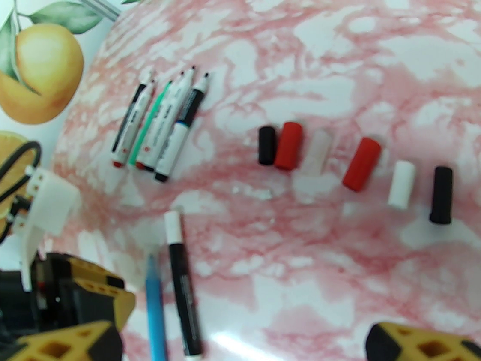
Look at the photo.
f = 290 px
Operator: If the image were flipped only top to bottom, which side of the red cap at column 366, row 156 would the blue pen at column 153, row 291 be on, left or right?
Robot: Left
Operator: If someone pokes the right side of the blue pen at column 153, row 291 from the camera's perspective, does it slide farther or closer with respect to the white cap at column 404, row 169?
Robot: Farther
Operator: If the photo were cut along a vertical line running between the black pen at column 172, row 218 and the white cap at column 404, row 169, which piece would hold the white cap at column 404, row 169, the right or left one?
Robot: Right
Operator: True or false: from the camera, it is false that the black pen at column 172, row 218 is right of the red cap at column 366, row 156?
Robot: True
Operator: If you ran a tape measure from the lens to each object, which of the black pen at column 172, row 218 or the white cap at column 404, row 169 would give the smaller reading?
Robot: The white cap
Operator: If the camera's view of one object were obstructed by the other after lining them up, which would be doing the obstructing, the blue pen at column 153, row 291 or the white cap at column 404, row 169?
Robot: The white cap
